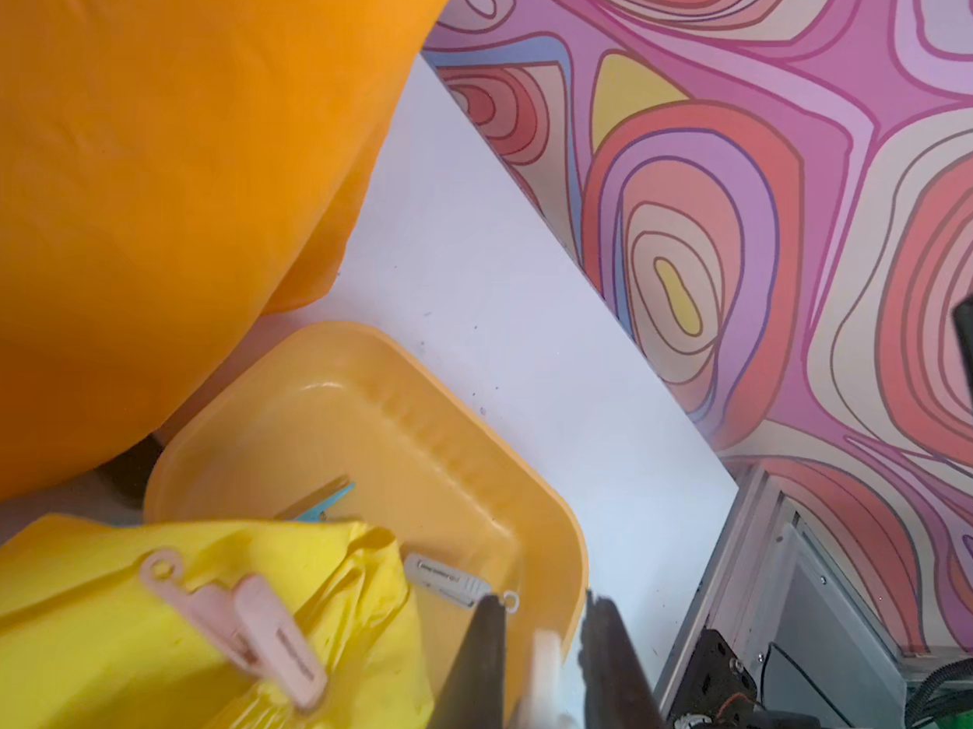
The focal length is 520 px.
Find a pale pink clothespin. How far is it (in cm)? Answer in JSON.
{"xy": [241, 620], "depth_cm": 18.6}
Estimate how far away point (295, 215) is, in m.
0.169
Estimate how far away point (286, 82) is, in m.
0.135
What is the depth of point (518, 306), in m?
0.508
